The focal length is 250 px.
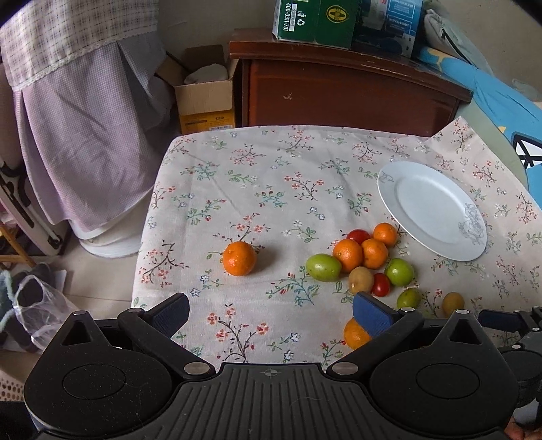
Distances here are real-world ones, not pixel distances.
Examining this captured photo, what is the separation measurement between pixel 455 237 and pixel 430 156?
0.22m

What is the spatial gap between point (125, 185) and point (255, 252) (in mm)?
420

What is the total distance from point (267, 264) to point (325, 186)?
150mm

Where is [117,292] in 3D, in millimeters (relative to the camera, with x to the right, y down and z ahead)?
(-401, 152, 555)

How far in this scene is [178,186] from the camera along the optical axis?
0.32m

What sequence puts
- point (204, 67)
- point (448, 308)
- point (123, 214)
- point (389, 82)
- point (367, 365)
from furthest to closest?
point (204, 67), point (123, 214), point (389, 82), point (448, 308), point (367, 365)

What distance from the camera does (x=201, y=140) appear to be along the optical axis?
390 mm

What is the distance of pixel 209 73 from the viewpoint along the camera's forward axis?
0.57 m

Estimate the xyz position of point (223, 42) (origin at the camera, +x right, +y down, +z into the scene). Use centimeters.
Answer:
(-14.6, -58.0, 59.4)

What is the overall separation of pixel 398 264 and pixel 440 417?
22.3 centimetres

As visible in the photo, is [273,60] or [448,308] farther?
[273,60]

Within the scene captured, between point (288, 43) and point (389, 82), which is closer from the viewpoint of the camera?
point (288, 43)

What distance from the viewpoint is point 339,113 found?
1.356ft

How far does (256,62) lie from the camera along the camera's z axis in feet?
1.07

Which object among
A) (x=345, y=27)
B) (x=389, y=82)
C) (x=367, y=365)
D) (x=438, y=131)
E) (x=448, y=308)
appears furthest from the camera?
(x=438, y=131)

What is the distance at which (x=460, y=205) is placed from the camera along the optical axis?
339mm

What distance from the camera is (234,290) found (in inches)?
9.26

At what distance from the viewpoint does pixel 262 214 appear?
30.4 cm

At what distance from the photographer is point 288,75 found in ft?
1.14

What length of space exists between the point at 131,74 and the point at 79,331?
486mm

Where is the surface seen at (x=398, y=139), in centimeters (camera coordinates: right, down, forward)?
(26.3, -19.5, 45.2)

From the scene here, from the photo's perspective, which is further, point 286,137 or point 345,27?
point 286,137

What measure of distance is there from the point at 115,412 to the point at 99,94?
511mm
